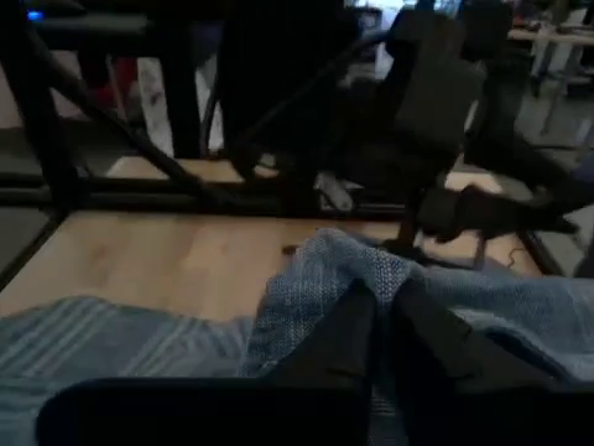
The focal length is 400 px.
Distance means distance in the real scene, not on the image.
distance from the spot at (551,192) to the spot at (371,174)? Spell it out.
eleven centimetres
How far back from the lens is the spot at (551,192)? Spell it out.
twenty-three centimetres
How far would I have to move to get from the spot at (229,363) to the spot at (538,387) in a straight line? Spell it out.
thirty-nine centimetres
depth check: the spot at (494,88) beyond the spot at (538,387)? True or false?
true
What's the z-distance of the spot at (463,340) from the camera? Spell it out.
seven centimetres
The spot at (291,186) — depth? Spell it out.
sixty-eight centimetres
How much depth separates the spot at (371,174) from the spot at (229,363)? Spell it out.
sixteen centimetres
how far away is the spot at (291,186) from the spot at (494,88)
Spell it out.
forty-eight centimetres
